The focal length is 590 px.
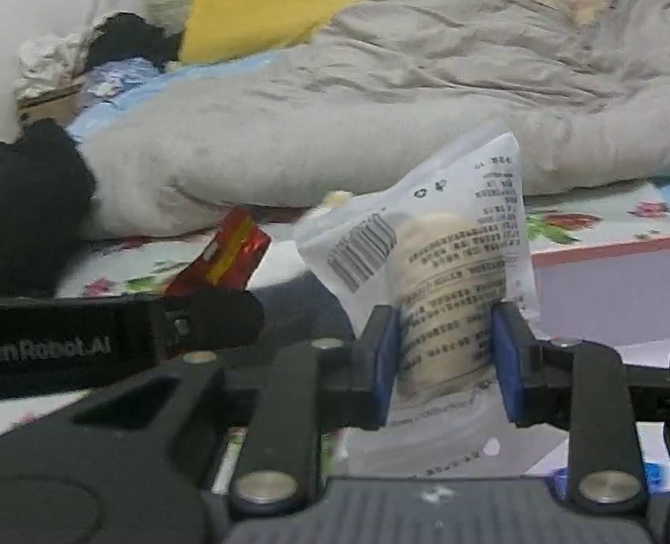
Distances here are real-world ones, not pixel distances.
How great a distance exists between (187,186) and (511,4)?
720mm

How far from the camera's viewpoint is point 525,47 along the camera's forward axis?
925 millimetres

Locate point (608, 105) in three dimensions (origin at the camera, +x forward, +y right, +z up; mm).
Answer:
(791, 410, 246)

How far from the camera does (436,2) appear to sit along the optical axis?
3.597 ft

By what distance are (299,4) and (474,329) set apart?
179.8 centimetres

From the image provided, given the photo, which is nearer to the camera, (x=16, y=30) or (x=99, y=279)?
(x=99, y=279)

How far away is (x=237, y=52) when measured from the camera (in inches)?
66.75

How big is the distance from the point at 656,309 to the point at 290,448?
49.7 centimetres

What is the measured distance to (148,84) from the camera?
1.667 m

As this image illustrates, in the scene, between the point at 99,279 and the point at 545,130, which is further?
the point at 99,279

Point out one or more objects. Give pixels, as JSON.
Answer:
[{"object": "clear snack bag", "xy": [447, 274]}]

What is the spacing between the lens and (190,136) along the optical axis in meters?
0.924

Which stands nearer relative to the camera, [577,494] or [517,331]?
[577,494]

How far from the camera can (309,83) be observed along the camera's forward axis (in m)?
1.105

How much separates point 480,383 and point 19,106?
7.180 feet

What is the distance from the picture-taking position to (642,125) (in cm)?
69.1

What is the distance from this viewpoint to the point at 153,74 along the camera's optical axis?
1.762 metres

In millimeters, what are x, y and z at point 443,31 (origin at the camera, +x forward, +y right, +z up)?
(1015, 195, 446)
